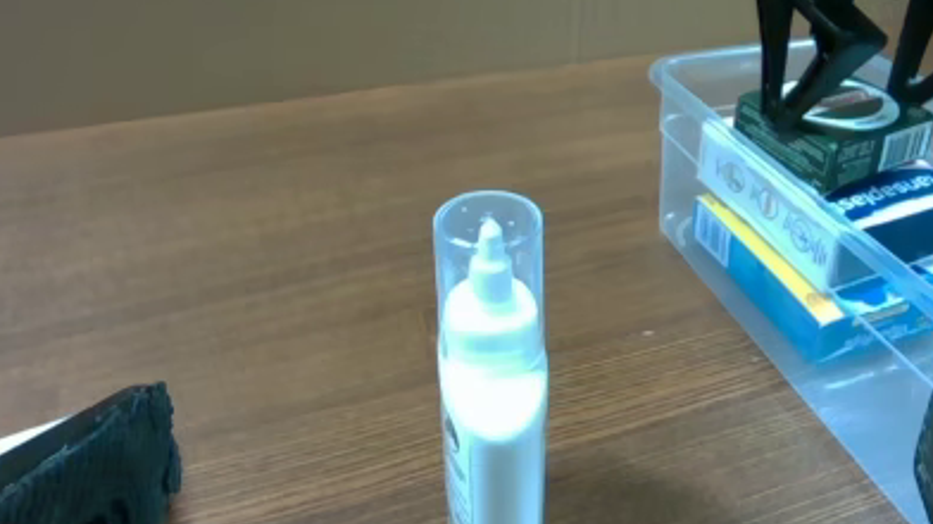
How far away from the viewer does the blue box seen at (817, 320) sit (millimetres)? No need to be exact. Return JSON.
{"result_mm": 312}
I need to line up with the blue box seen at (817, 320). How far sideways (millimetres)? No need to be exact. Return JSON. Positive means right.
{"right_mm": 108}
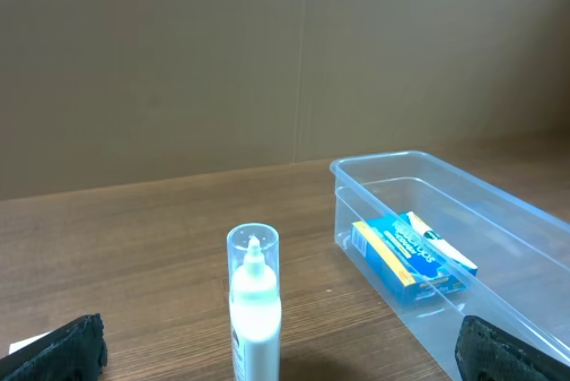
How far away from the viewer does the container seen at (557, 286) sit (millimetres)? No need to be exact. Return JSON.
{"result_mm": 314}
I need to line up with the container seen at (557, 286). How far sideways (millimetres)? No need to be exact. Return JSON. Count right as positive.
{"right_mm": 238}
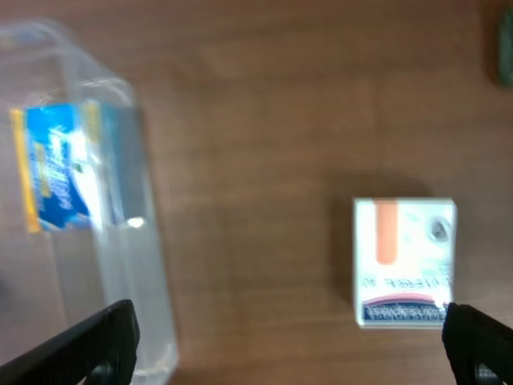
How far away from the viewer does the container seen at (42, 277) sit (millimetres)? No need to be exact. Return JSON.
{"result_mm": 343}
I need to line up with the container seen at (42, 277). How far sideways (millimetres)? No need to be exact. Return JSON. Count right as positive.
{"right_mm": -259}
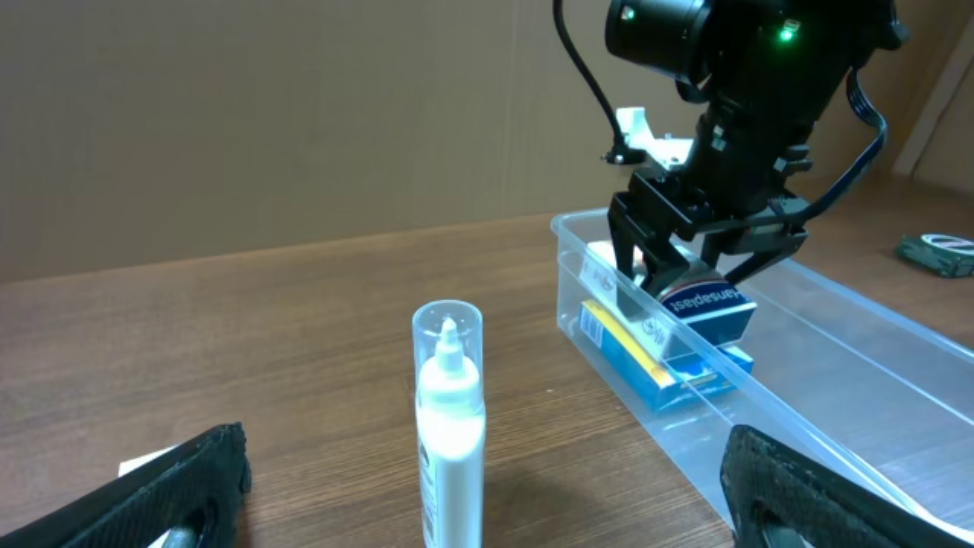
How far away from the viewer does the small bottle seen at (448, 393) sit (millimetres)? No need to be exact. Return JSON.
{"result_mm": 187}
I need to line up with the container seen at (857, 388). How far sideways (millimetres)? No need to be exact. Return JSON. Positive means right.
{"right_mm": 238}
